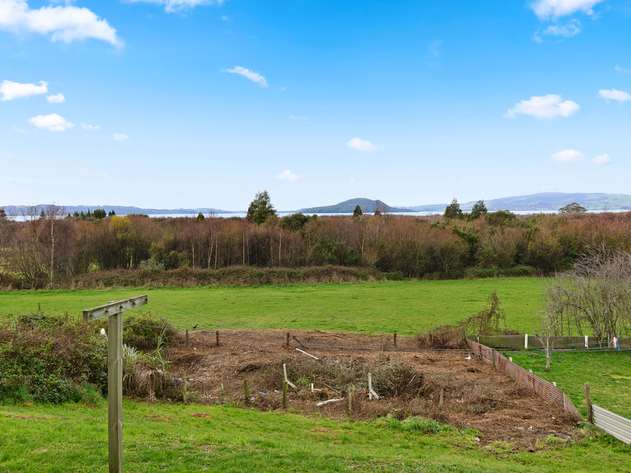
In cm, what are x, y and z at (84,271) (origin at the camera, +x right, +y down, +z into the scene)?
(-2546, 392, 4429)

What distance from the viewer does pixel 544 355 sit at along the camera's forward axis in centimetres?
1988

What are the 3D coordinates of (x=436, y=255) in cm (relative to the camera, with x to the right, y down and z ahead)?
(1414, 221, 4804)

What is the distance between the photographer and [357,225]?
52439mm

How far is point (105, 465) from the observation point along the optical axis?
23.3 feet

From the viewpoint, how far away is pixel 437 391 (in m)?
14.2

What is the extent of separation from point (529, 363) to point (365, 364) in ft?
26.5

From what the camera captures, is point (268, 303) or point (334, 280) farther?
point (334, 280)

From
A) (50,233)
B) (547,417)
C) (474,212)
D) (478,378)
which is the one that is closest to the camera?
(547,417)

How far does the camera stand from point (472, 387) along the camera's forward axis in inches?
578

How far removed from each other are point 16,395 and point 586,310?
24.9 metres

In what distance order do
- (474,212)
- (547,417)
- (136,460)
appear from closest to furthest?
(136,460) → (547,417) → (474,212)

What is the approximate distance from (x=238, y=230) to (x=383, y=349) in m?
32.6

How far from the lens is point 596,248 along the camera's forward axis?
46.8 meters

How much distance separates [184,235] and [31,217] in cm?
1605

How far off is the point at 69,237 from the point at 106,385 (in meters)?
35.8

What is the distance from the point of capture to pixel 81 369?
13.0 m

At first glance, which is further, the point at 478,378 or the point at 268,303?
the point at 268,303

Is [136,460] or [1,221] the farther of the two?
[1,221]

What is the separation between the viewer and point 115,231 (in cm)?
4756

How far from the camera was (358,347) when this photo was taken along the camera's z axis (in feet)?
65.7

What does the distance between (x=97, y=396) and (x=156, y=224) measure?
139 feet

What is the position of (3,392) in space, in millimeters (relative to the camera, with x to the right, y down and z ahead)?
(-8440, 4218, 10830)
